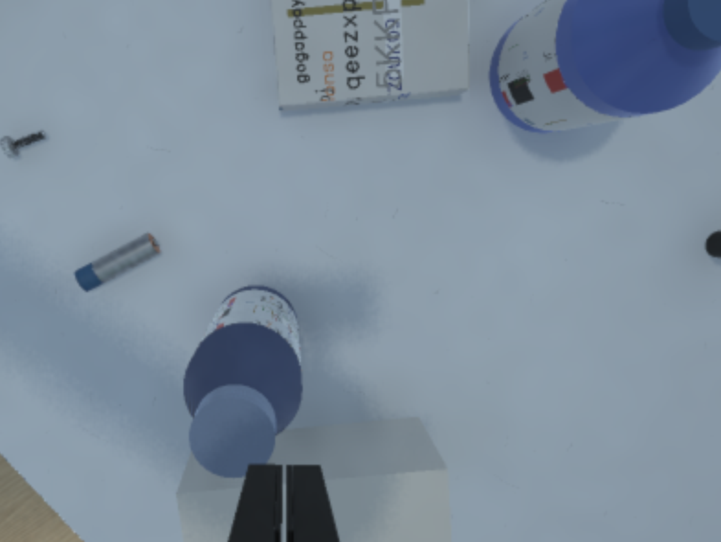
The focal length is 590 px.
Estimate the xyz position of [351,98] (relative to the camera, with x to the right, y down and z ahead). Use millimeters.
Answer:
(-6, -91, 320)

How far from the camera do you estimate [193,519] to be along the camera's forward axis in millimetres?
296

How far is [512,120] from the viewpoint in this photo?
35.1 centimetres

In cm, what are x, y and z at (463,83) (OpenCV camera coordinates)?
(5.2, -9.8, 32.7)

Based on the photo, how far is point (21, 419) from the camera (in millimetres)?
345

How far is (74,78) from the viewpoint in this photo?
0.321m

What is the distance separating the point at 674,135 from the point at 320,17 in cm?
21.3

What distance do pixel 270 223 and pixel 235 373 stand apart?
0.146 metres

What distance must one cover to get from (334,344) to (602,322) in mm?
164

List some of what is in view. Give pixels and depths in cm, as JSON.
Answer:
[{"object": "battery", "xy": [118, 261], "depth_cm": 32.5}, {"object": "bolt", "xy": [15, 144], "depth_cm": 31.4}, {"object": "bottle", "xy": [241, 375], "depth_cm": 21.7}, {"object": "block", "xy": [364, 487], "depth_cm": 30.5}]

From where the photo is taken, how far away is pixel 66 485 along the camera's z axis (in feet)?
1.164

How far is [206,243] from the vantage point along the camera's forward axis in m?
0.344

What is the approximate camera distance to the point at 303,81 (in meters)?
0.316

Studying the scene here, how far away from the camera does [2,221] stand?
1.072ft
